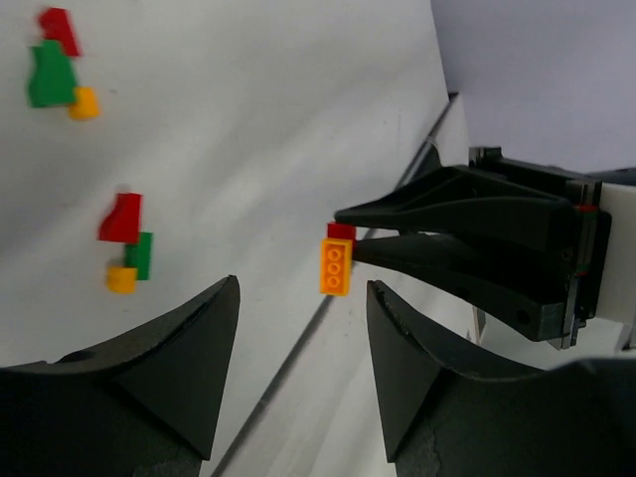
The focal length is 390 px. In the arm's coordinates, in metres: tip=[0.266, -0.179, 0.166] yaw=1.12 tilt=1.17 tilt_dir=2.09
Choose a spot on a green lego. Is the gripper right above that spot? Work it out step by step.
Green lego: pixel (54, 81)
Going straight down, the gripper lands at: (109, 263)
Offset right in the image ≈ -0.037 m
Offset up in the image ≈ 0.100 m
Image right, in the arm's axes = (cos(yaw), sin(yaw)) = (cos(1.12), sin(1.12)) = (0.436, 0.900)
Image up, in the arm's axes = (-sin(yaw), cos(yaw)) = (-0.900, 0.436)
Move = offset right × image right + offset up × image up = -0.037 × (0.436, 0.900) + 0.100 × (-0.900, 0.436) = (-0.106, 0.010) m
Target = tip + move = (0.266, -0.179) + (-0.106, 0.010) = (0.160, -0.169) m
Distance to move = √((-0.106)² + 0.010²) = 0.106 m
Lined up (within 0.02 m)? 0.106 ≥ 0.02, so no
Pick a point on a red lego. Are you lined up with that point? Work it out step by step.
Red lego: pixel (120, 226)
Going straight down, the gripper lands at: (109, 263)
Offset right in the image ≈ 0.001 m
Offset up in the image ≈ 0.023 m
Image right, in the arm's axes = (cos(yaw), sin(yaw)) = (cos(1.12), sin(1.12)) = (0.436, 0.900)
Image up, in the arm's axes = (-sin(yaw), cos(yaw)) = (-0.900, 0.436)
Move = offset right × image right + offset up × image up = 0.001 × (0.436, 0.900) + 0.023 × (-0.900, 0.436) = (-0.020, 0.011) m
Target = tip + move = (0.266, -0.179) + (-0.020, 0.011) = (0.246, -0.168) m
Distance to move = √((-0.020)² + 0.011²) = 0.023 m
Lined up (within 0.02 m)? 0.023 ≥ 0.02, so no
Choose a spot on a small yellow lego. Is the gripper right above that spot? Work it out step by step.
Small yellow lego: pixel (336, 248)
Going straight down, the gripper lands at: (109, 263)
Offset right in the image ≈ 0.069 m
Offset up in the image ≈ 0.011 m
Image right, in the arm's axes = (cos(yaw), sin(yaw)) = (cos(1.12), sin(1.12)) = (0.436, 0.900)
Image up, in the arm's axes = (-sin(yaw), cos(yaw)) = (-0.900, 0.436)
Move = offset right × image right + offset up × image up = 0.069 × (0.436, 0.900) + 0.011 × (-0.900, 0.436) = (0.020, 0.067) m
Target = tip + move = (0.266, -0.179) + (0.020, 0.067) = (0.286, -0.112) m
Distance to move = √(0.020² + 0.067²) = 0.070 m
Lined up (within 0.02 m)? 0.070 ≥ 0.02, so no
